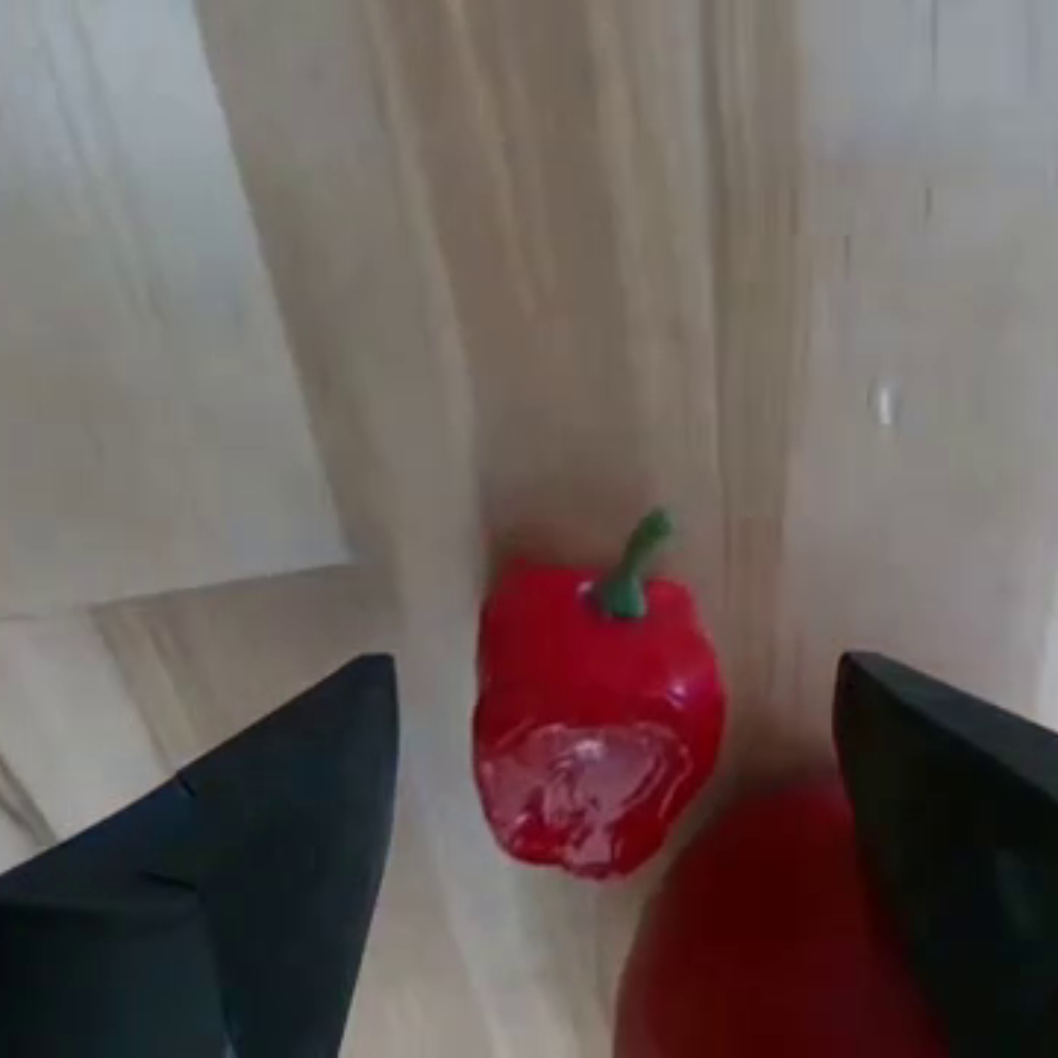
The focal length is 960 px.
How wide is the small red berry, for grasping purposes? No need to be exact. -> 28 millimeters
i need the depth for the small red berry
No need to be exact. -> 102 millimeters
